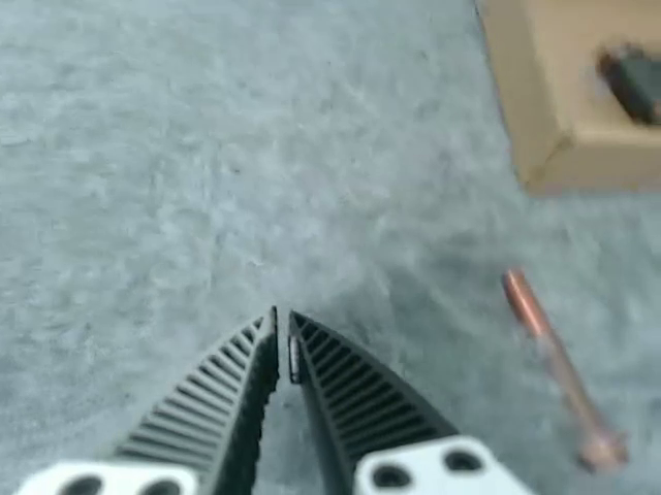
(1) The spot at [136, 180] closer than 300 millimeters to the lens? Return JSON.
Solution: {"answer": true}
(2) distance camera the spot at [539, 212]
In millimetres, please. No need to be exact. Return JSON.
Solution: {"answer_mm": 195}
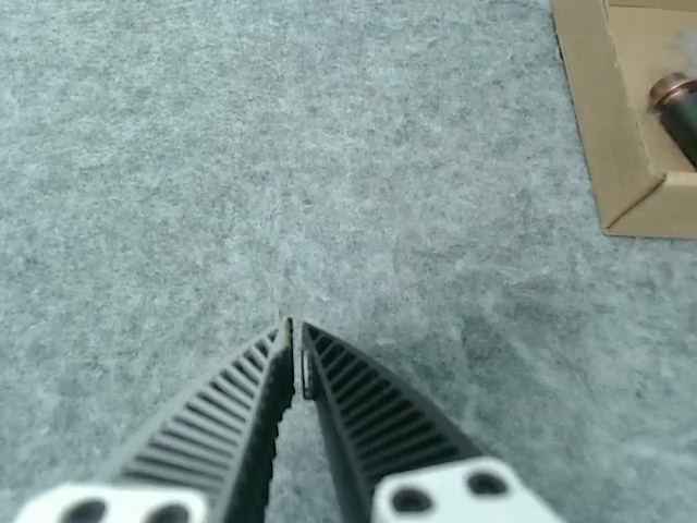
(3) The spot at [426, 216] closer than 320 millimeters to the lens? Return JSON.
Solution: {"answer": true}
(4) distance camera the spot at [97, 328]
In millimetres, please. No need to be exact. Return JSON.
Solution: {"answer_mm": 172}
